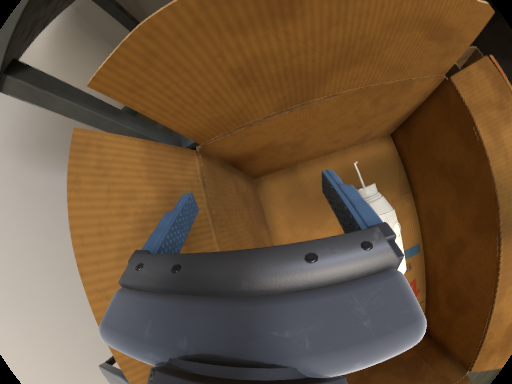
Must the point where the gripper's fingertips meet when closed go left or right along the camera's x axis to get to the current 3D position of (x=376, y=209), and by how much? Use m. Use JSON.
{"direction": "right", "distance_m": 0.308}

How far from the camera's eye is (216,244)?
10.47 inches

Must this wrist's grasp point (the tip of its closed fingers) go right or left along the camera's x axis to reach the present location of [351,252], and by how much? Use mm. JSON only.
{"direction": "right", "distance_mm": 32}

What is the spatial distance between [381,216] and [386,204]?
4.4 cm

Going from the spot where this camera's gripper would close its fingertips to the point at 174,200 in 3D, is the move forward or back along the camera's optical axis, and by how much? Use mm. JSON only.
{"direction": "forward", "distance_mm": 75}

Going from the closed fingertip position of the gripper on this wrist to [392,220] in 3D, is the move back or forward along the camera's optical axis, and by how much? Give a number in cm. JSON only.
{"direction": "forward", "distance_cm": 22.6}

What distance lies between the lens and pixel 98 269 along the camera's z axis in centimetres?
11.6

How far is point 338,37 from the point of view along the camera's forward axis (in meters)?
0.127

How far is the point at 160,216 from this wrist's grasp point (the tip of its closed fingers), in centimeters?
13.0

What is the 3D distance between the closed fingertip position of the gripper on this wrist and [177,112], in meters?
0.142

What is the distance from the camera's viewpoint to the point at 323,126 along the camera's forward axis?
1.145 feet

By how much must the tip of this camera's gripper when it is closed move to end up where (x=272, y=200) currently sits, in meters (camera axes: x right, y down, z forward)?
(0.054, 0.028, 0.444)

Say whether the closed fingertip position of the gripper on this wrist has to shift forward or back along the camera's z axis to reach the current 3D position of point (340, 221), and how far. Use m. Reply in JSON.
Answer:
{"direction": "back", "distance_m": 0.044}

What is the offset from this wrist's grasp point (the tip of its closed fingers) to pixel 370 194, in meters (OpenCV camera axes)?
(0.305, 0.007, 0.269)

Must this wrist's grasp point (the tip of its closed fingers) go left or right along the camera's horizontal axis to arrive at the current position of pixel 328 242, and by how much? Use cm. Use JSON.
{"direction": "right", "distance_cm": 2.6}

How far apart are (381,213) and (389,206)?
43mm

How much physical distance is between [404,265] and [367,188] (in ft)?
0.829

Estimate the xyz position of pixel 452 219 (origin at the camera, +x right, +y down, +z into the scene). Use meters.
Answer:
(0.527, 0.074, 0.281)

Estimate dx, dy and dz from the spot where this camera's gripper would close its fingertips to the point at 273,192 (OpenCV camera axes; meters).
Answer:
(0.057, 0.002, 0.445)

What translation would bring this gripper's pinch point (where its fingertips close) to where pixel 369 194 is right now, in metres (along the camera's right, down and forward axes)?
(0.302, 0.007, 0.270)
